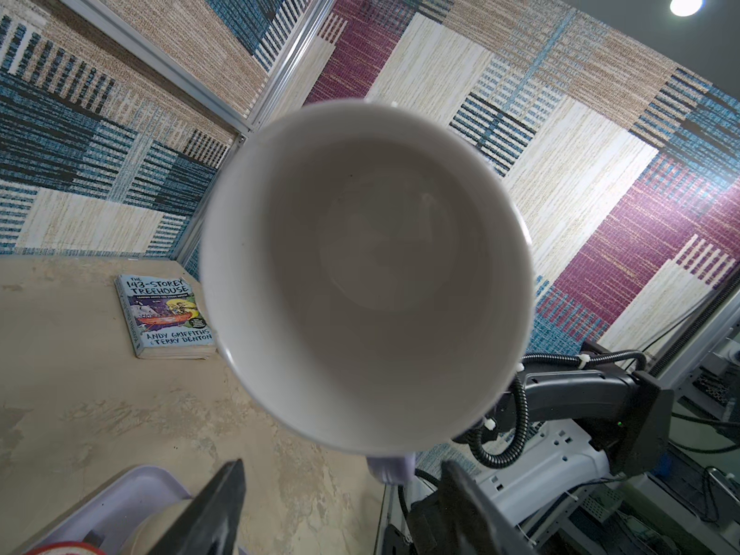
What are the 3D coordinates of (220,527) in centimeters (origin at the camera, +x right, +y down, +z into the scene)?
(-3.6, 5.5, 7.2)

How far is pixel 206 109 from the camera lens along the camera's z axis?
64.6cm

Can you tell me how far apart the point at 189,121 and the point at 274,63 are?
0.254 m

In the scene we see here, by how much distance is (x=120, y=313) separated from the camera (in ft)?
1.674

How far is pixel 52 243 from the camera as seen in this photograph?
1.724ft

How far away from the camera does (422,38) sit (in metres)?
0.702

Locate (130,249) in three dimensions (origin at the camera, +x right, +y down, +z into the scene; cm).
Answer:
(-56.7, -6.3, 68.4)

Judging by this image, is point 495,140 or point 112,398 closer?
point 112,398

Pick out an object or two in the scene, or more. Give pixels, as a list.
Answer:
- lavender mug (367, 278)

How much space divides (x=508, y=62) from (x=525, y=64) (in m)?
0.033

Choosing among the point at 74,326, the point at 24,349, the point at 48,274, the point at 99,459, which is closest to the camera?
the point at 99,459

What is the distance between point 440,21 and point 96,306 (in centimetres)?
87.4

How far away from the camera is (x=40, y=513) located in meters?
0.262

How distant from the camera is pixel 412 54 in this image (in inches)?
27.85

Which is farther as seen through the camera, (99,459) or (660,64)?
(660,64)

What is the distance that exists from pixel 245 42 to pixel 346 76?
0.234m

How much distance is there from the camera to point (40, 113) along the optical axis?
1.346 ft

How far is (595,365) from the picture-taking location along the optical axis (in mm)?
441
